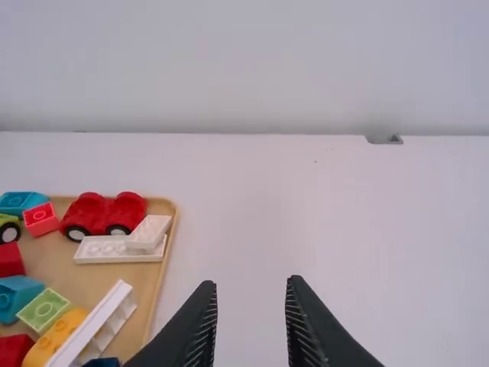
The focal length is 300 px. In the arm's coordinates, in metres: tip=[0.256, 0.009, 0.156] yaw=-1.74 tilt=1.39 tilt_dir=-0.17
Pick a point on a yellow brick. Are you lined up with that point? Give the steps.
Yellow brick: pixel (55, 336)
Going straight down, the gripper lands: below the picture
Gap right in the picture ~ -0.168 m
Gap up in the picture ~ 0.071 m
Picture right, in the arm's axes = (cos(yaw), sin(yaw)) = (cos(-1.74), sin(-1.74)) = (-0.168, -0.986)
Picture up, in the arm's axes = (-sin(yaw), cos(yaw)) = (0.986, -0.168)
Move = gap right * picture right + gap up * picture up = -0.168 * (-0.168, -0.986) + 0.071 * (0.986, -0.168) = (0.098, 0.154) m
Target = tip + move = (0.256, 0.009) + (0.098, 0.154) = (0.354, 0.163) m
Distance to move = sqrt(0.098**2 + 0.154**2) = 0.183 m
Lined up (within 0.02 m)? 0.183 >= 0.02, so no
